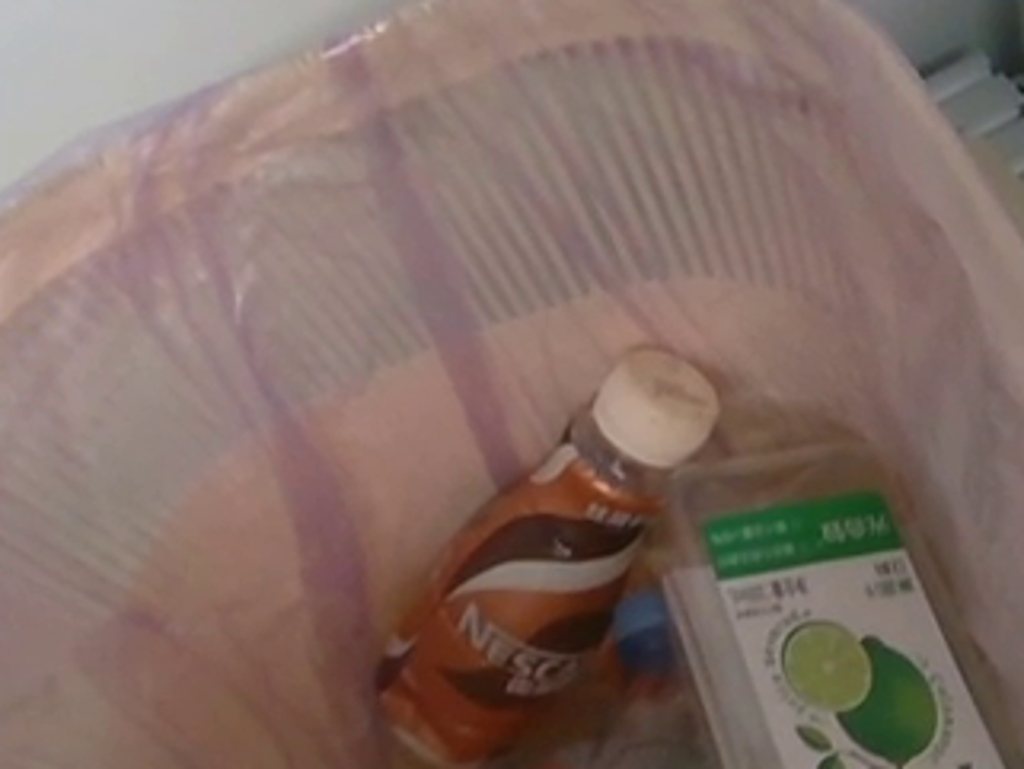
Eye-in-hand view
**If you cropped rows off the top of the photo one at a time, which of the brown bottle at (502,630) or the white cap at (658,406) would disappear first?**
the white cap

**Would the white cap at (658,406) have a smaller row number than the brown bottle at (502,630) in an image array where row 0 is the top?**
yes

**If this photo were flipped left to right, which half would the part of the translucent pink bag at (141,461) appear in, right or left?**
right

